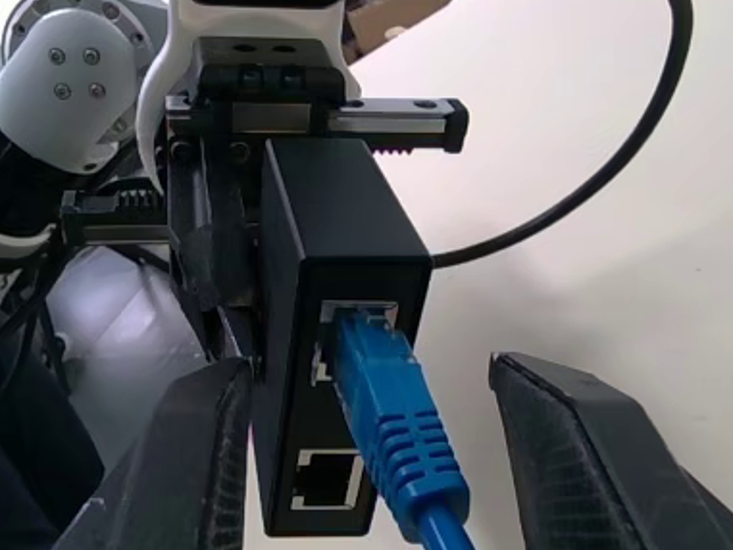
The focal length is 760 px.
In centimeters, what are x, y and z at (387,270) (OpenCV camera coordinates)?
(0.3, -0.1, 12.0)

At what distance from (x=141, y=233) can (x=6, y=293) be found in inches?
5.03

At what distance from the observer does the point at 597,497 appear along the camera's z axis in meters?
0.069

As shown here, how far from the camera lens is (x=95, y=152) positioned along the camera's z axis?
26.6 cm

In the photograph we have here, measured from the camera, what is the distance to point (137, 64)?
0.248m

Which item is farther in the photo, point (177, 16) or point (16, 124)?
point (16, 124)

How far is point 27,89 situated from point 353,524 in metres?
0.182

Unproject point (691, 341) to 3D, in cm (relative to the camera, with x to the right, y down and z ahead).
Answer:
(10.7, 2.2, 25.9)

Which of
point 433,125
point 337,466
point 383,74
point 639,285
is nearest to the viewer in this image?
point 337,466

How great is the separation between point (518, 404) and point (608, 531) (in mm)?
25

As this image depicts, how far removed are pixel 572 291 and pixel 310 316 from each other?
200 mm

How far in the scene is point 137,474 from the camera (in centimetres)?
6.6

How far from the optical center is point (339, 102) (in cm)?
17.7

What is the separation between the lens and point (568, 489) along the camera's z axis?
0.075 m

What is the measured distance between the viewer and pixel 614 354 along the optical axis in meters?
0.269

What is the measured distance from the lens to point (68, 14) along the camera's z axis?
9.18 inches

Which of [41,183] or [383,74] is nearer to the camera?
[41,183]
